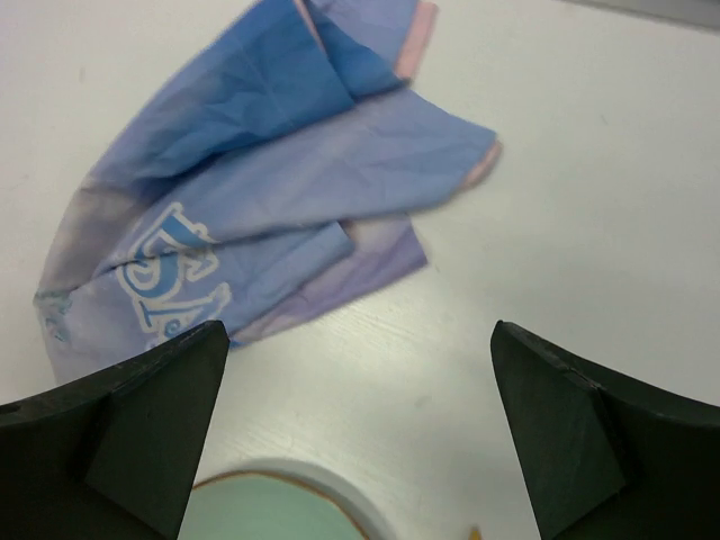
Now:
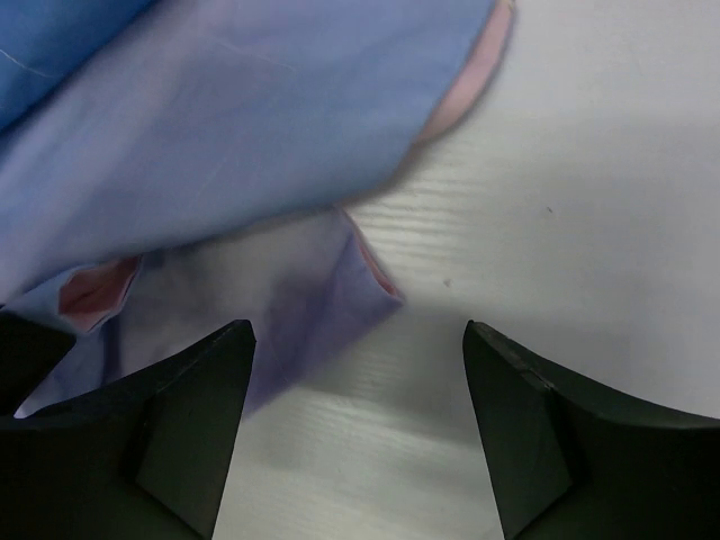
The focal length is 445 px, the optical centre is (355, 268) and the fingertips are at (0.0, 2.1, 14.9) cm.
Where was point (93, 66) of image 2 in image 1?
[305, 131]
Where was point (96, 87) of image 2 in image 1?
[304, 140]
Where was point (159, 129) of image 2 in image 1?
[338, 164]
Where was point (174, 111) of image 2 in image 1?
[346, 158]
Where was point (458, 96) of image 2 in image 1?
[473, 174]
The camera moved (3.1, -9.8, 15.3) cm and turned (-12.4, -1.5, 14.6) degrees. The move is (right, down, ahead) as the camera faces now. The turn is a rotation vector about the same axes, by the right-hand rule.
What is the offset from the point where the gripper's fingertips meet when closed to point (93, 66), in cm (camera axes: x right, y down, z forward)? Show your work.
In image 1: (305, 131)
Lens distortion: small
Corrected for the turn = (305, 131) rotated by (12.4, 1.5, -14.6) degrees = (264, 36)
Shift in x = 264 - 93 = 171 px
Pixels from centre = 264 - 355 = -91 px
Depth = (focal length * move right - pixels from centre * move ahead) / shift = (445 * 3.1 - (-91) * 15.3) / 171 = (1379.5 - (-1392.3)) / 171 = 2771.8 / 171 = 16.2 cm
Right of the camera ≈ -9.7 cm
Down from the camera ≈ -7.4 cm
From the fingertips = (right, down, depth) - fingertips = (-9.7, -7.4, 16.2) - (0.0, 2.1, 14.9) = (-9.7, -9.5, 1.3) cm
Is that point where the fingertips would close? no
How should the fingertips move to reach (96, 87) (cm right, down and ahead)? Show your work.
In image 1: (304, 140)
Lens distortion: small
Corrected for the turn = (304, 140) rotated by (12.4, 1.5, -14.6) degrees = (266, 47)
Shift in x = 266 - 96 = 170 px
Pixels from centre = 266 - 355 = -89 px
Depth = (focal length * move right - pixels from centre * move ahead) / shift = (445 * 3.1 - (-89) * 15.3) / 170 = (1379.5 - (-1361.7)) / 170 = 2741.2 / 170 = 16.1 cm
Right of the camera ≈ -9.5 cm
Down from the camera ≈ -6.7 cm
From the fingertips = (right, down, depth) - fingertips = (-9.5, -6.7, 16.1) - (0.0, 2.1, 14.9) = (-9.5, -8.8, 1.2) cm
Is that point where the fingertips would close? no
